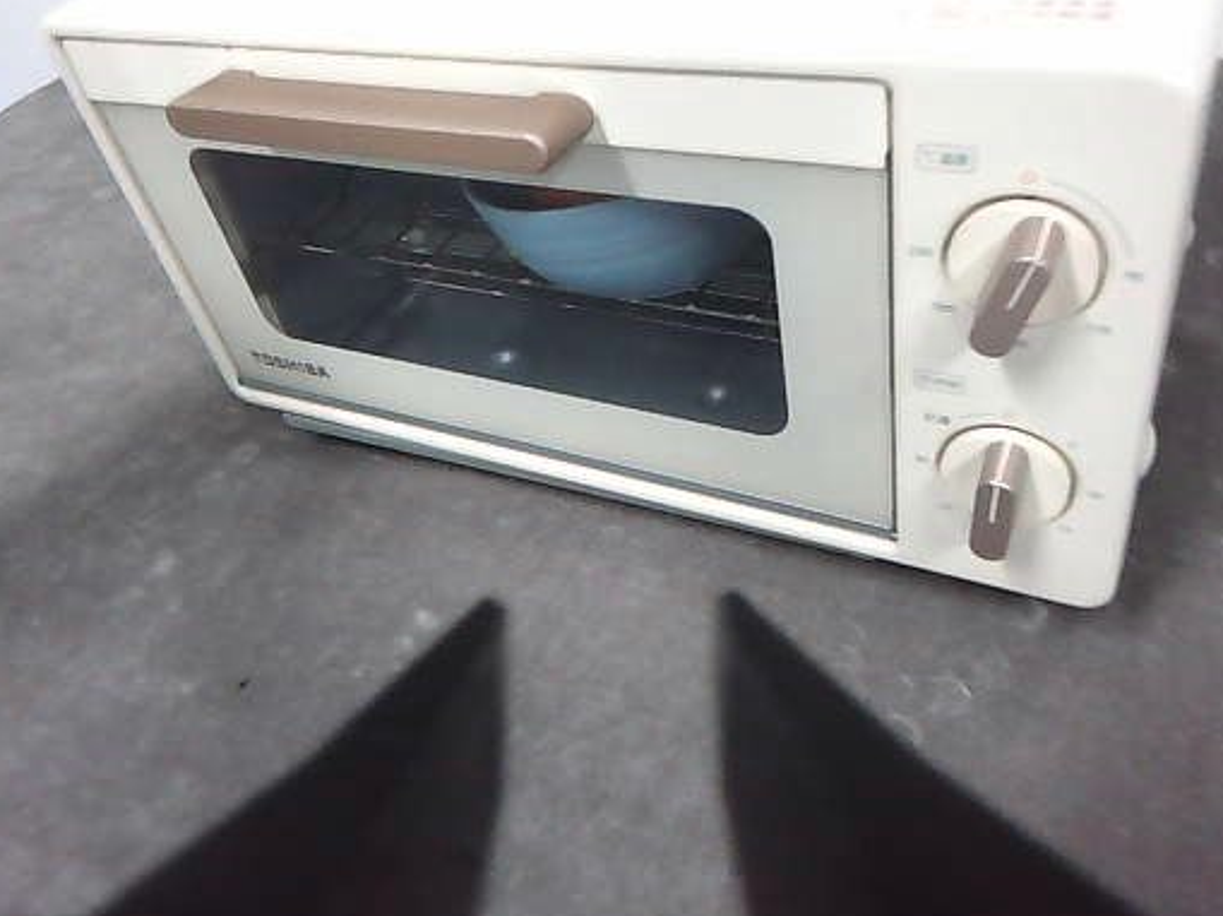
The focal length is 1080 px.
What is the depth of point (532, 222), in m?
0.35
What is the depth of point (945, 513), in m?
0.33
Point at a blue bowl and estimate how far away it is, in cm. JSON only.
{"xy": [616, 248], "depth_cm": 33.9}
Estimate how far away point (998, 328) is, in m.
0.26
